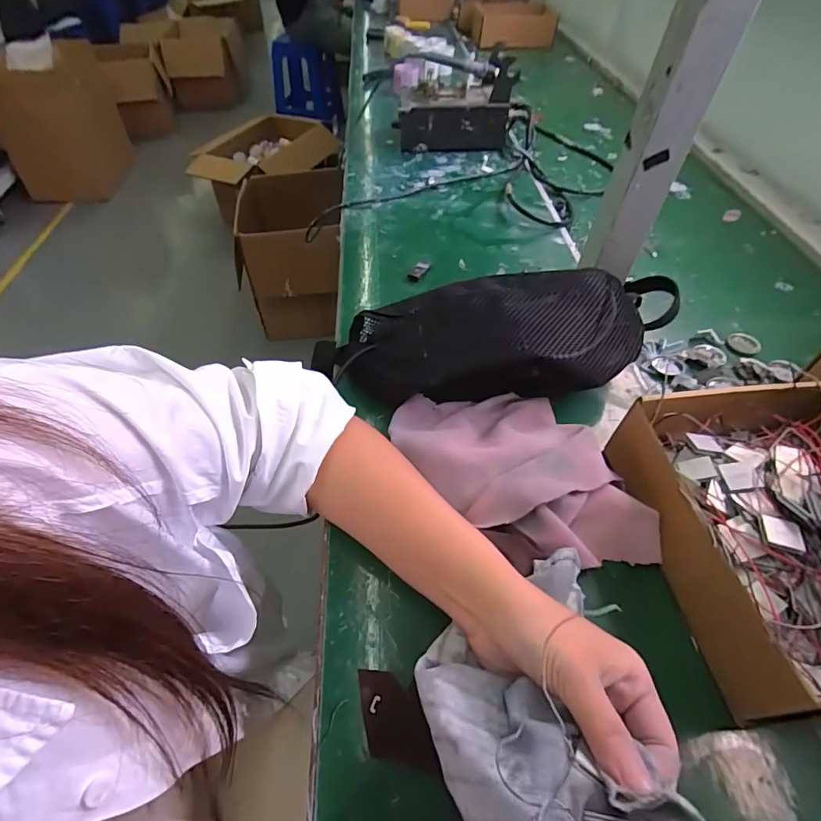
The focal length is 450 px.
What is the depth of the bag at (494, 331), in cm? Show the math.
Endpoints: (315, 345), (668, 324)
Physical span ≈ 32.2 cm
Span in pixels = √((668 − 315)² + (345 − 324)²) = 354 px
Distance from the camera = focal length × physical span / span in pixels = 450 × 32.2 / 354 = 40.9 cm
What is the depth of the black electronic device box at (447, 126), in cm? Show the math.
Endpoints: (399, 127), (507, 125)
Physical span ≈ 18.6 cm
Span in pixels = √((507 − 399)² + (127 − 125)²) = 108 px
Distance from the camera = focal length × physical span / span in pixels = 450 × 18.6 / 108 = 77.5 cm
